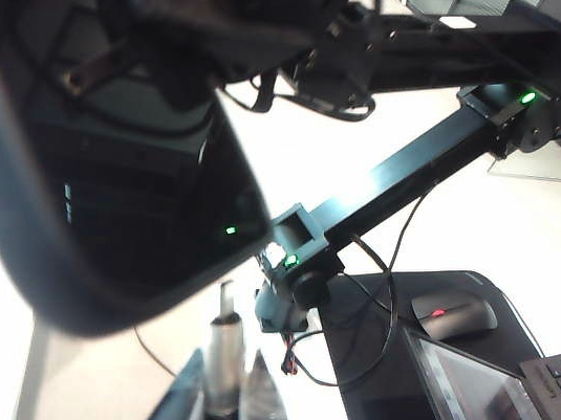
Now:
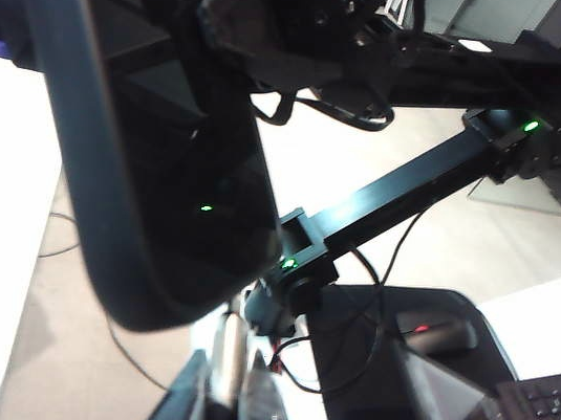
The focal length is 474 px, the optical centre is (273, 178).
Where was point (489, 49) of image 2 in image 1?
[473, 24]
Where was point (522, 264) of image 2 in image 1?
[549, 237]
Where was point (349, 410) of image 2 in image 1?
[367, 400]
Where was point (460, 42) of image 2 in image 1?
[442, 20]
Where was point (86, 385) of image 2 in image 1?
[117, 391]
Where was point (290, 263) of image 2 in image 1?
[293, 259]
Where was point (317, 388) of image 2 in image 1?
[333, 381]
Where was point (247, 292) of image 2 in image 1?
[256, 291]
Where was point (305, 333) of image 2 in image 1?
[319, 326]
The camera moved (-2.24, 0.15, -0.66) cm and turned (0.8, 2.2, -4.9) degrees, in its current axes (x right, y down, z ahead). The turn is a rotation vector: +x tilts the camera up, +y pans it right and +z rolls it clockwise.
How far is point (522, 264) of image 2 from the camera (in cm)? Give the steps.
Same point in image 1: (549, 237)
Lens distortion: small
Without the rotation = (549, 237) rotated by (-0.8, -2.2, 4.9) degrees = (520, 265)
Disparity in x = 520 - 522 = -2 px, too small to triangulate
Depth by eye ≈ 249.0 cm
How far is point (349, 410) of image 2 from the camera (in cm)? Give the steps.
Same point in image 1: (367, 400)
Lens distortion: small
Without the rotation = (367, 400) rotated by (-0.8, -2.2, 4.9) degrees = (329, 413)
Disparity in x = 329 - 349 = -20 px
Pixels from centre = 329 - 273 = 56 px
Depth = (focal length · move right - pixels from centre · move ahead) / disparity = (474 · (-2.24) - 56 · (-0.66)) / (-20) = (-1061.76 - (-36.96)) / (-20) = -1024.8 / (-20) = 51.2 cm
